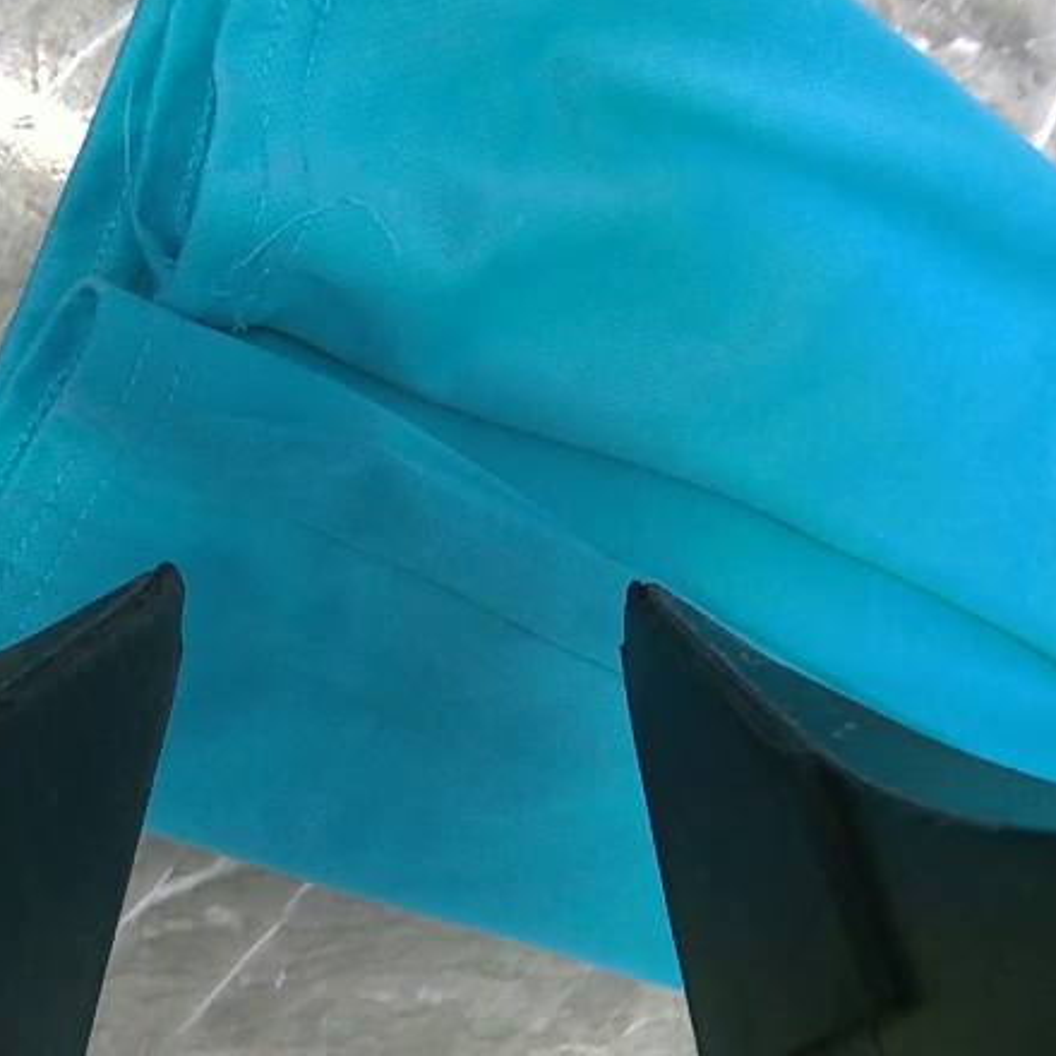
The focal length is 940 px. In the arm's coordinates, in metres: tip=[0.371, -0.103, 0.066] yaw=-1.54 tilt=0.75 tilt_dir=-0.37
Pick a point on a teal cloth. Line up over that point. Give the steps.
Teal cloth: pixel (514, 262)
Spot straight below the gripper: (336, 533)
Error right in the picture ≈ 0.038 m
Error up in the picture ≈ 0.054 m
Picture right, in the arm's axes = (cos(yaw), sin(yaw)) = (cos(-1.54), sin(-1.54)) = (0.031, -1.000)
Picture up, in the arm's axes = (-sin(yaw), cos(yaw)) = (1.000, 0.031)
Move = error right * picture right + error up * picture up = 0.038 * (0.031, -1.000) + 0.054 * (1.000, 0.031) = (0.055, -0.036) m
Goal = tip + move = (0.371, -0.103) + (0.055, -0.036) = (0.426, -0.139) m
Distance to move = sqrt(0.055^2 + (-0.036)^2) = 0.066 m
Lined up to begin with (within 0.02 m)? 0.066 >= 0.02, so no
